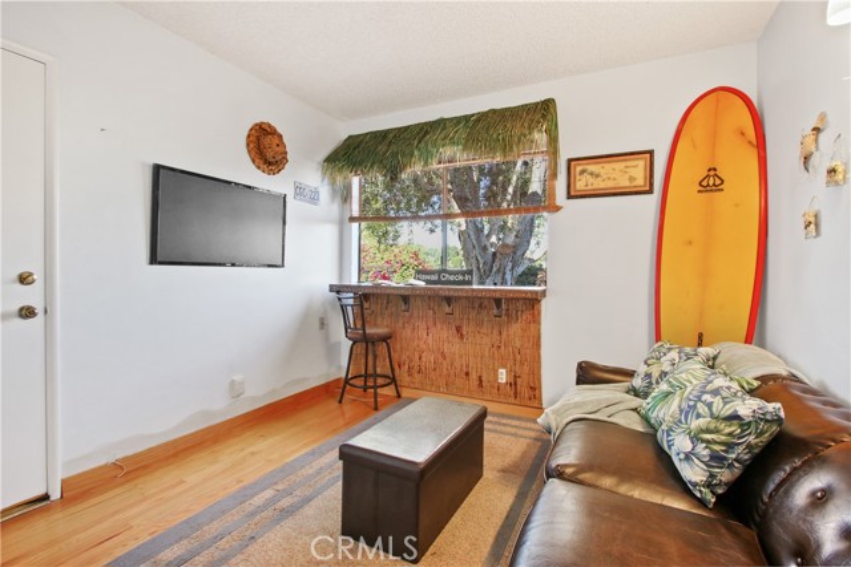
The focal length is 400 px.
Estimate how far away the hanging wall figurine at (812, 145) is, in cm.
179.9
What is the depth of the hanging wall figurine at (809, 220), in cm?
180.9
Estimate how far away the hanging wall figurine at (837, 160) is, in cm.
155.7
